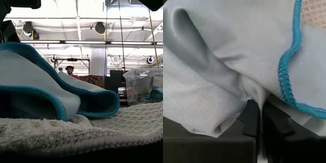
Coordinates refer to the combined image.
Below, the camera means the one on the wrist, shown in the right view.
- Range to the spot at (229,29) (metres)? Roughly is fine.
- Approximately 0.11m.
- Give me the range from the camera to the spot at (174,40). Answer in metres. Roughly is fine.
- The camera is 0.10m from the spot at (174,40).
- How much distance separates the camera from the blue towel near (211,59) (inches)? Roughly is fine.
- 4in or so.
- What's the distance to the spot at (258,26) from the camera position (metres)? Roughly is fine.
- About 0.12m.
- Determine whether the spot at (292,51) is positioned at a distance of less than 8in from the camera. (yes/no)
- yes
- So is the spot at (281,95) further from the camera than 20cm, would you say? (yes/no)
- no
